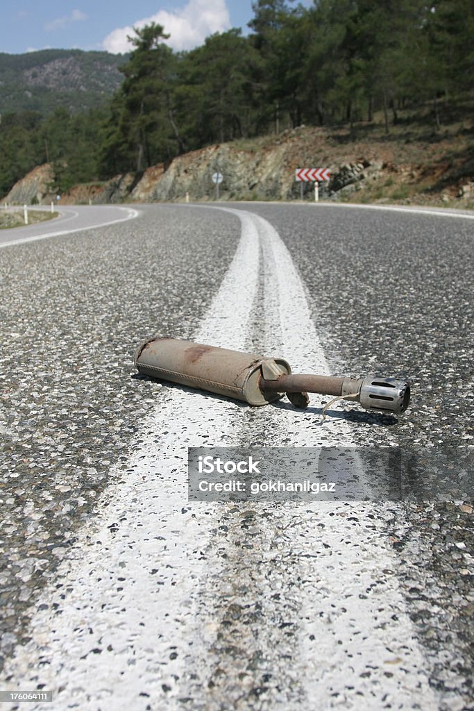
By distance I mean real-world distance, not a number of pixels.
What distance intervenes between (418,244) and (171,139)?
60.7 meters

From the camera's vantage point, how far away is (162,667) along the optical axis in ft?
3.20

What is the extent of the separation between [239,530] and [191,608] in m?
0.28

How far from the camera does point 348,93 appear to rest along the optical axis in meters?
37.2

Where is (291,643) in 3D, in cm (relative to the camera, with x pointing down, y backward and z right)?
(50, -102, 9)

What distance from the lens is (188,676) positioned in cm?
96

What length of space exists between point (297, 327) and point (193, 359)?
3.49ft

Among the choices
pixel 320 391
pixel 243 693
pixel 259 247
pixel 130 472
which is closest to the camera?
pixel 243 693

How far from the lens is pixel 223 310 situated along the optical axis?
3.66m

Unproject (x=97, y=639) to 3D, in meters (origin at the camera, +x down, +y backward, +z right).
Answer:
(0.50, -1.04, -0.25)

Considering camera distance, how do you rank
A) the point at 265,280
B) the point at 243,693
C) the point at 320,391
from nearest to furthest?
the point at 243,693, the point at 320,391, the point at 265,280

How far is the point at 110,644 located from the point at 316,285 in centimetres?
373

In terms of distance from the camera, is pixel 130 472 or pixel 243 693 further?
pixel 130 472

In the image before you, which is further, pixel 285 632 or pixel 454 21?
pixel 454 21

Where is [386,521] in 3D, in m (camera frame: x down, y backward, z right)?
(0.39, -1.38, 0.35)

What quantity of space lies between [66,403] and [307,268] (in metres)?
3.57

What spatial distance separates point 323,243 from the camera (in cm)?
742

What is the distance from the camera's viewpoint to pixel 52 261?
6.62m

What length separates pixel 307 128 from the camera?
4091 cm

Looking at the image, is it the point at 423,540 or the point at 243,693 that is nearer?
the point at 243,693

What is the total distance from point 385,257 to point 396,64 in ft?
109

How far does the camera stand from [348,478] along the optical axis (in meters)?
1.58

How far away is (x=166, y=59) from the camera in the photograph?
55.6m
